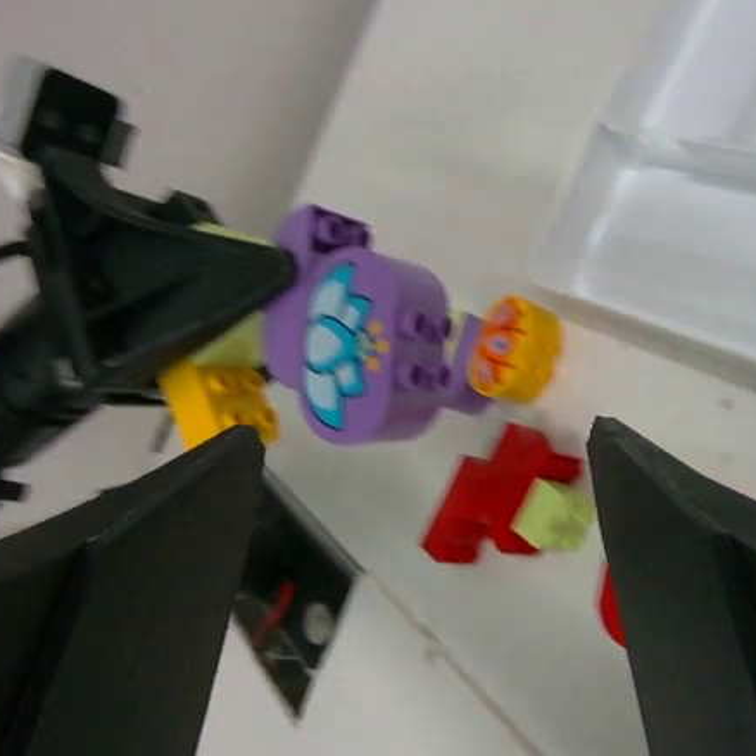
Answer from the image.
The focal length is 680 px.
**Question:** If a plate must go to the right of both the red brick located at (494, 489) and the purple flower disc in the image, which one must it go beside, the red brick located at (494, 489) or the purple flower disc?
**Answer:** the red brick

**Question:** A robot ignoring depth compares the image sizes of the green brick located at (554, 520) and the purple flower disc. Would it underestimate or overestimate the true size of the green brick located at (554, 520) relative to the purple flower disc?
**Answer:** underestimate

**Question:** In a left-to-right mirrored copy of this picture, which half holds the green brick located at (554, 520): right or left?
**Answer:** left

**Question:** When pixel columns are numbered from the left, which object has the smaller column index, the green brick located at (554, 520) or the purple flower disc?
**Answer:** the purple flower disc

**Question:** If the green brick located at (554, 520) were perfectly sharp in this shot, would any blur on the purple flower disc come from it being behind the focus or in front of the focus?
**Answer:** in front of the focus

